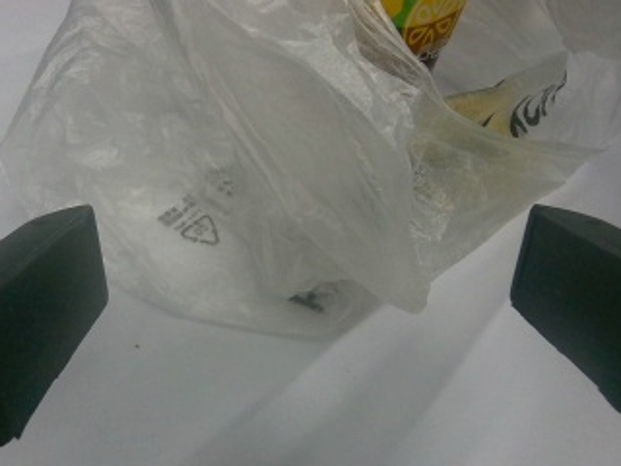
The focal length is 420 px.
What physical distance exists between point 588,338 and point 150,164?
0.585 ft

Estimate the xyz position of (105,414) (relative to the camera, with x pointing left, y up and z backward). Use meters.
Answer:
(0.065, -0.058, -0.129)

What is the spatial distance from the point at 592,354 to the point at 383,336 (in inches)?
4.23

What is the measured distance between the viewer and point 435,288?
0.194 meters

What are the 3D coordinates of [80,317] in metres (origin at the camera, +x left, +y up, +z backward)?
(0.045, -0.016, -0.079)

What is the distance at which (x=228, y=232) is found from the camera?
0.187 m

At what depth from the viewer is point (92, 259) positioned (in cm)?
8.3

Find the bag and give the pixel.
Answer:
(278, 185)

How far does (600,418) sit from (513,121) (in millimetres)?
154

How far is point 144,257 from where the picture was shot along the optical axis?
0.170m

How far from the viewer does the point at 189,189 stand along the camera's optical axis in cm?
19.6

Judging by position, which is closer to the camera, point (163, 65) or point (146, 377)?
point (146, 377)

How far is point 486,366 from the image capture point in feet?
0.564

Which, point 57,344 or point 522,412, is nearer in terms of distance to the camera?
point 57,344

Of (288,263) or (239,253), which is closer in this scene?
(288,263)

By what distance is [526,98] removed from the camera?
25.0cm

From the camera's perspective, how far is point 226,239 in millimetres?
185

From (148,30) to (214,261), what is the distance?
0.116m
